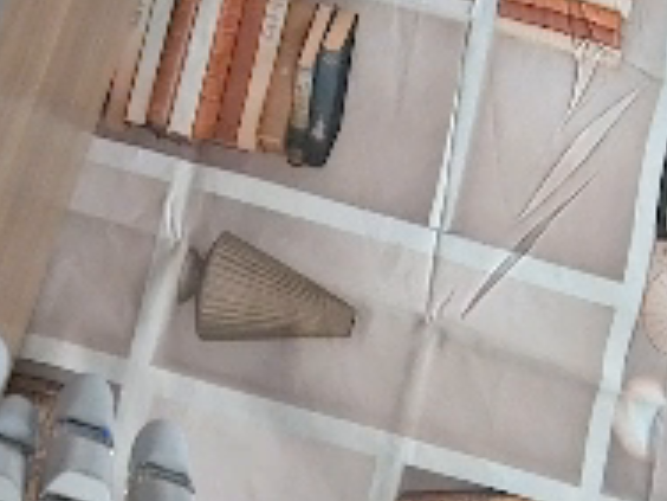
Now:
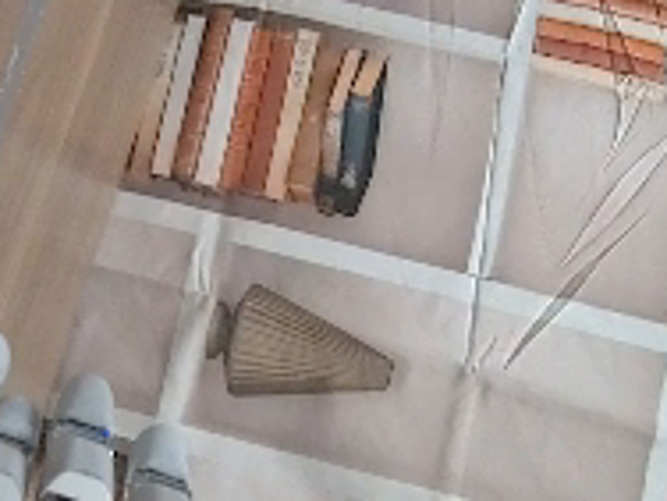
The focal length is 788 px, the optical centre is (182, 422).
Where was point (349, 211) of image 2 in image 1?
[317, 162]
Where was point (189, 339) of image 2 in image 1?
[161, 284]
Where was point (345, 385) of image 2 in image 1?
[310, 331]
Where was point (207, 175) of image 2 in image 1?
[181, 123]
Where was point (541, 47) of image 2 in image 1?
[505, 10]
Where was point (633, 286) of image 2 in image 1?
[583, 242]
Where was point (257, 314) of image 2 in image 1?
[226, 261]
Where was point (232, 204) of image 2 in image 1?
[204, 153]
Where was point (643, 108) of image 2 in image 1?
[599, 71]
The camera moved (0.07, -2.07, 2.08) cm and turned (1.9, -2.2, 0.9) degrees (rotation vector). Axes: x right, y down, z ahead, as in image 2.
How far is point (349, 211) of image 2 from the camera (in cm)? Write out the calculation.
Same point in image 1: (317, 162)
Lens distortion: small, but non-square pixels can throw off triangulation
Estimated depth: about 58.0 cm
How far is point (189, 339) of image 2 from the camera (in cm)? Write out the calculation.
Same point in image 1: (161, 284)
Lens distortion: small, but non-square pixels can throw off triangulation
Estimated depth: about 57.1 cm
